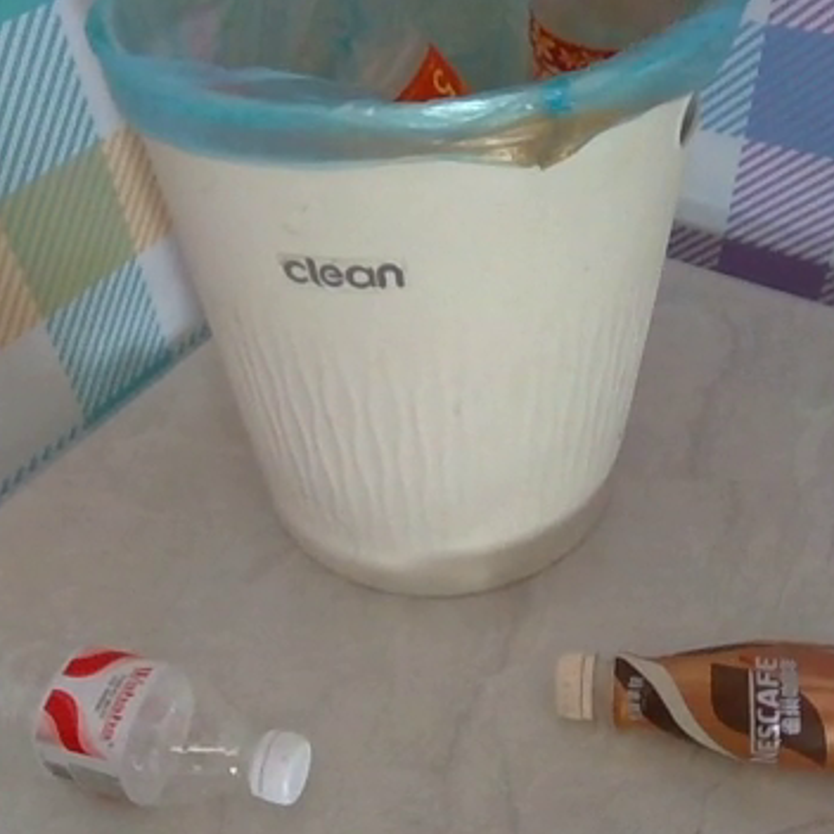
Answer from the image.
Relative to the red-labelled bottle near (129, 726), which way, left or right in the camera view, is the gripper's sideways misalignment?
=> Right.
To bring the red-labelled bottle near (129, 726) to the middle of the view, should the viewport pan right or left?
=> Left.
